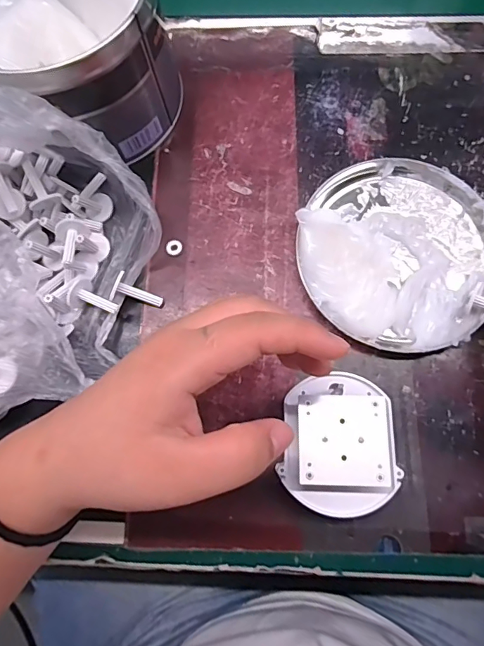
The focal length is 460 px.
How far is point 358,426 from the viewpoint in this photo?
23.7 centimetres

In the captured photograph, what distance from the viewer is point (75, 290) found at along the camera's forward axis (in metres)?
0.29

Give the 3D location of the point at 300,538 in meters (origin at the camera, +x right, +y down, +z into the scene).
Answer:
(0.032, 0.117, 0.269)

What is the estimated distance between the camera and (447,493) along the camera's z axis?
268 millimetres

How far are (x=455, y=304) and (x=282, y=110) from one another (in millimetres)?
185

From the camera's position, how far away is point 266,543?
271mm

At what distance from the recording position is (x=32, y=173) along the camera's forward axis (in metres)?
0.29

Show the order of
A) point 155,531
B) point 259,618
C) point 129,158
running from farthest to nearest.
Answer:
point 259,618 → point 129,158 → point 155,531

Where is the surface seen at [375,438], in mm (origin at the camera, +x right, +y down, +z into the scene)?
(66, 56, 235)

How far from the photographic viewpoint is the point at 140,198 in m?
0.28

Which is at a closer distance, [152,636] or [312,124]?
[312,124]

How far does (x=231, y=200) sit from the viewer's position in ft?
1.02

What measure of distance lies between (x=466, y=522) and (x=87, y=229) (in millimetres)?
286

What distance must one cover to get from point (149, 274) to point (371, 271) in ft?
0.47

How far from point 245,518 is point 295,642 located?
132 millimetres

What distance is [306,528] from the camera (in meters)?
0.27

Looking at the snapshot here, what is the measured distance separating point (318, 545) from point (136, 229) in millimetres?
215

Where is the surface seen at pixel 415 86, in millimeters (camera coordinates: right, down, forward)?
(131, -178, 324)

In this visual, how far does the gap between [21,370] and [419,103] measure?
12.69 inches

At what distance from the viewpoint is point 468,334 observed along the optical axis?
10.78 inches

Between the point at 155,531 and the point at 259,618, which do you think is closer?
the point at 155,531

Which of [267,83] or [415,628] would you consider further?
[415,628]

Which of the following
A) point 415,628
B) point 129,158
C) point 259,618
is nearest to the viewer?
point 129,158
